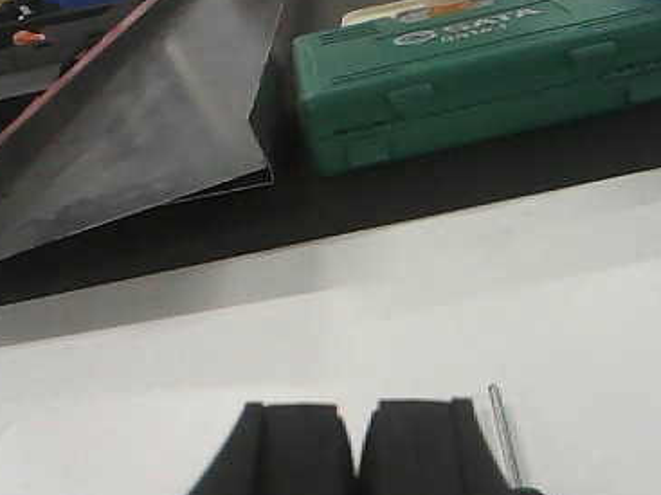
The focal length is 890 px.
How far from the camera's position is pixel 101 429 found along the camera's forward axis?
0.56 metres

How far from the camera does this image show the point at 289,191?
78.1 centimetres

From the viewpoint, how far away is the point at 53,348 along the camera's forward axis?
0.68 metres

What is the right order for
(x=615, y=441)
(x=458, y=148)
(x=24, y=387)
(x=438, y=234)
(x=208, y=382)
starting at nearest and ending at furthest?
(x=615, y=441)
(x=208, y=382)
(x=24, y=387)
(x=438, y=234)
(x=458, y=148)

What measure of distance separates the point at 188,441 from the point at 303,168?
336 mm

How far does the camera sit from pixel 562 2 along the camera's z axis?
2.824 feet

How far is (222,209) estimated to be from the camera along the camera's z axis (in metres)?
0.78

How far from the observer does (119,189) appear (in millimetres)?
766

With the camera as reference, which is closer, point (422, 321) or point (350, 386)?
point (350, 386)

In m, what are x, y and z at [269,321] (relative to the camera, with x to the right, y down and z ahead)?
(-0.044, 0.054, 0.646)

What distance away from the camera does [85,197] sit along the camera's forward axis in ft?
2.58

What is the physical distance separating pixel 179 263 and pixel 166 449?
0.27 metres

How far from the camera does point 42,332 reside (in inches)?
28.12

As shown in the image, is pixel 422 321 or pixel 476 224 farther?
pixel 476 224

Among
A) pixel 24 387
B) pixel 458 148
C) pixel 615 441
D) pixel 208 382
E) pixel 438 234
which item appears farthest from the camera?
pixel 458 148

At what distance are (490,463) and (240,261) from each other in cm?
65.6

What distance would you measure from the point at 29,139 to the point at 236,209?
363mm

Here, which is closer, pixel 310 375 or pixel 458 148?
pixel 310 375

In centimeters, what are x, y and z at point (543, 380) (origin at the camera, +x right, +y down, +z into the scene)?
(12.2, 7.6, 50.7)

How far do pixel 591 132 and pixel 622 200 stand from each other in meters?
0.09

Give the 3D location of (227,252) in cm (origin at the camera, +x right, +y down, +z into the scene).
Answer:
(-8.8, 0.5, 76.9)

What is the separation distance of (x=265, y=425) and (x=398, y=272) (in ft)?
1.85

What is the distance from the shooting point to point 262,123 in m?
0.72
